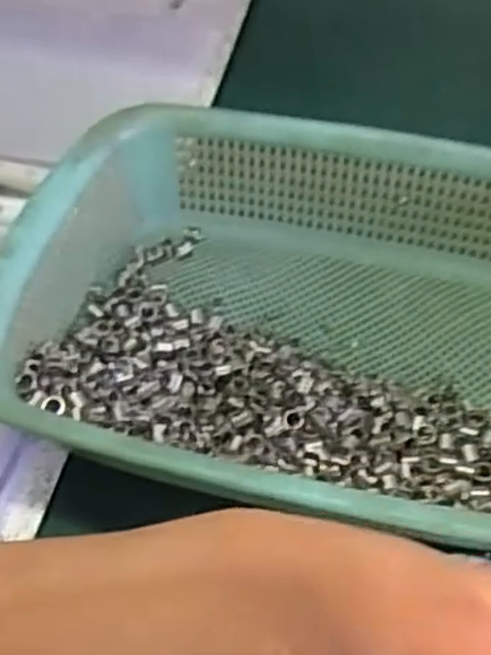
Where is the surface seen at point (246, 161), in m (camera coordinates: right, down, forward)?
(0.001, -0.095, 0.455)

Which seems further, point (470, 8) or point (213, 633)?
point (470, 8)

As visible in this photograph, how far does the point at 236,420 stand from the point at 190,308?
0.083 metres

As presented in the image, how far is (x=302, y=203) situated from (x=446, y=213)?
84 mm

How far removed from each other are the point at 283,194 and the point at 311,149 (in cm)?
3.8

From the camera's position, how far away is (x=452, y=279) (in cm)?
46.3

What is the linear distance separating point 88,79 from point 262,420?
13.38 inches

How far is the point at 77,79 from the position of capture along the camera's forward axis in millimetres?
603

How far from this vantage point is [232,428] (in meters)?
0.381

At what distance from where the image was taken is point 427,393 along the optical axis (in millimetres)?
418

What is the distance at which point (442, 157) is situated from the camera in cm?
42.3

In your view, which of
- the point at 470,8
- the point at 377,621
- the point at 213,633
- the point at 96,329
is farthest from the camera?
the point at 470,8

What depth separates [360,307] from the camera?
461 millimetres

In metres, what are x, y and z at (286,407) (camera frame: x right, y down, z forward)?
(0.020, 0.039, 0.389)

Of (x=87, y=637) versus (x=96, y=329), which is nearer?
(x=87, y=637)

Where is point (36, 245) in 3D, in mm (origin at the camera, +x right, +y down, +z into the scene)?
(-101, -40, 392)

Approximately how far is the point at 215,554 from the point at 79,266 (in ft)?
0.800

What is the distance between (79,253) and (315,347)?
0.138 meters

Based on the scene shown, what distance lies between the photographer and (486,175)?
424 mm

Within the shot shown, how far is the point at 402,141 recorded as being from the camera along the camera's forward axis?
0.424 metres

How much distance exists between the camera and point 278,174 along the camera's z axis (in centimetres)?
45.8

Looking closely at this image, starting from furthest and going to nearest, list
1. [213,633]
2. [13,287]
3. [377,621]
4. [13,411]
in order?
[13,287]
[13,411]
[213,633]
[377,621]
